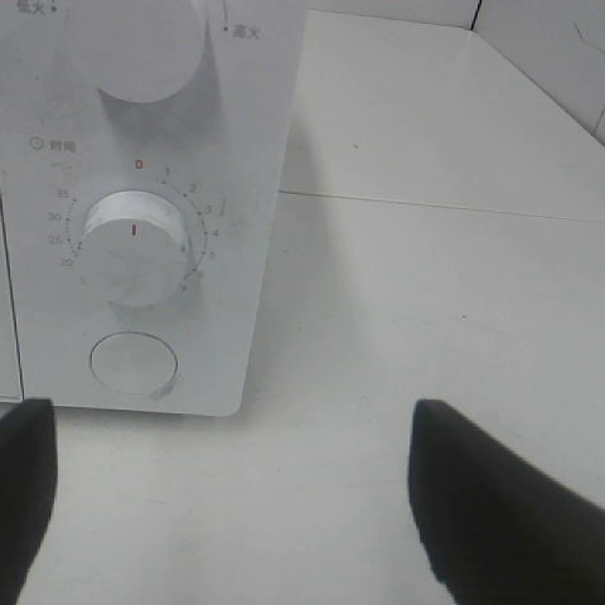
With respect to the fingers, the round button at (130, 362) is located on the left.
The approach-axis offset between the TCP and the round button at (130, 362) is 5.2 in.
